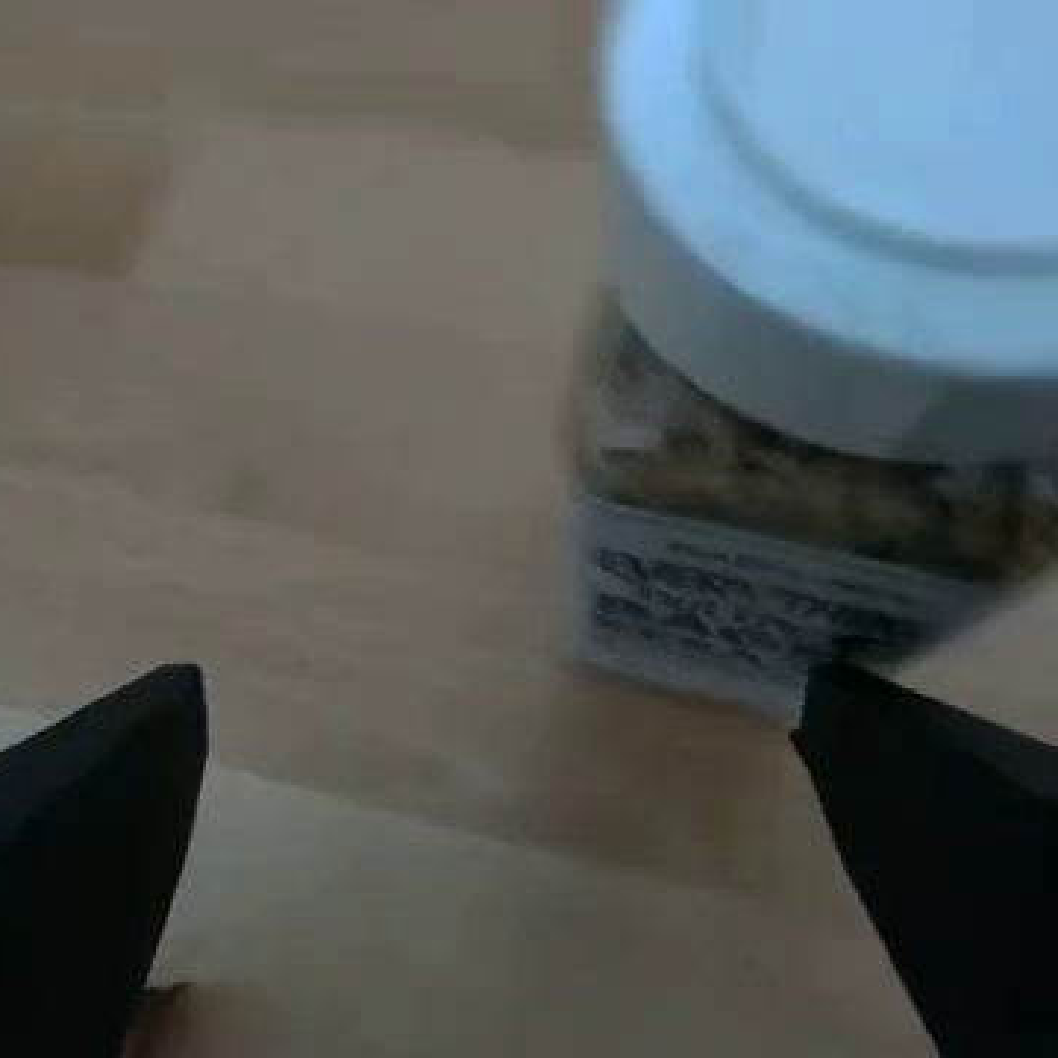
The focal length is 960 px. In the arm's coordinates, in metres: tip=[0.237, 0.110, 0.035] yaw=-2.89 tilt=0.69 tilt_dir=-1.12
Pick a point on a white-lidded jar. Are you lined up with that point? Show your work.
White-lidded jar: at (847, 327)
Spot straight below the gripper: (528, 735)
Error right in the picture ≈ 0.025 m
Error up in the picture ≈ 0.014 m
Picture right, in the arm's axes = (cos(yaw), sin(yaw)) = (cos(-2.89), sin(-2.89)) = (-0.969, -0.249)
Picture up, in the arm's axes = (-sin(yaw), cos(yaw)) = (0.249, -0.969)
Move = error right × picture right + error up × picture up = 0.025 × (-0.969, -0.249) + 0.014 × (0.249, -0.969) = (-0.021, -0.020) m
Target = tip + move = (0.237, 0.110) + (-0.021, -0.020) = (0.216, 0.090) m
Distance to move = √((-0.021)² + (-0.020)²) = 0.029 m
Lined up (within 0.02 m)? 0.029 ≥ 0.02, so no
